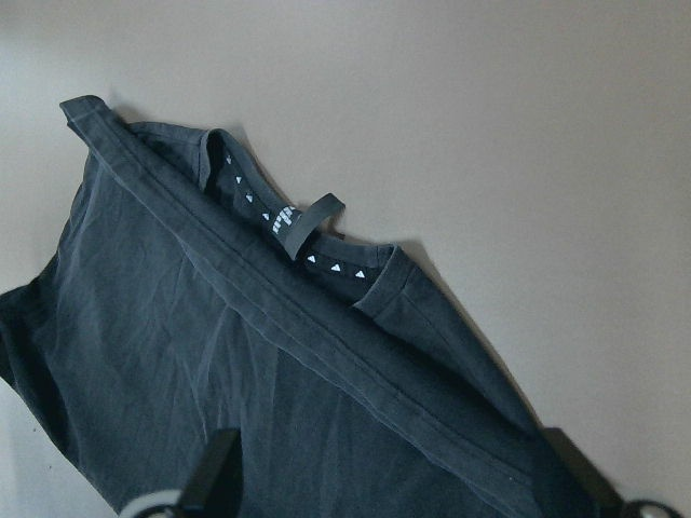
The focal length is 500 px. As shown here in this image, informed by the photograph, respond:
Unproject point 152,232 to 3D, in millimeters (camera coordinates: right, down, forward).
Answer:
(-178, -23, 458)

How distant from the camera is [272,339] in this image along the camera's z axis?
35.5 cm

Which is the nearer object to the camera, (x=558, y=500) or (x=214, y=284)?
(x=558, y=500)

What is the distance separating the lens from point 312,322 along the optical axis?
1.098 feet

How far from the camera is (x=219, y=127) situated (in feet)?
1.387

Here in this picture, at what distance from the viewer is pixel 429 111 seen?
309 mm

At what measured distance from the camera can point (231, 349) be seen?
1.261 ft

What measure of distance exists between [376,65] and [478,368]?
206 millimetres

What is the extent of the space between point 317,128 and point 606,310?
0.726 ft

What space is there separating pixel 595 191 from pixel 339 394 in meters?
0.193

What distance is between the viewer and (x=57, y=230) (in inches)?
22.90

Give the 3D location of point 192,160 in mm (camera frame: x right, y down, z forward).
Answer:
(-134, -84, 433)

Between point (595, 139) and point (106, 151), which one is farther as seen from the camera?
point (106, 151)

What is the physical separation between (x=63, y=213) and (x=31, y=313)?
0.120m

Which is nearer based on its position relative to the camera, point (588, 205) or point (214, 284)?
point (588, 205)

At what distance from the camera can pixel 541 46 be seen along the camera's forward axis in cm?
27.1

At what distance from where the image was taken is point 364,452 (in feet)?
1.024

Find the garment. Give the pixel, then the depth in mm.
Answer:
(270, 367), 360 mm
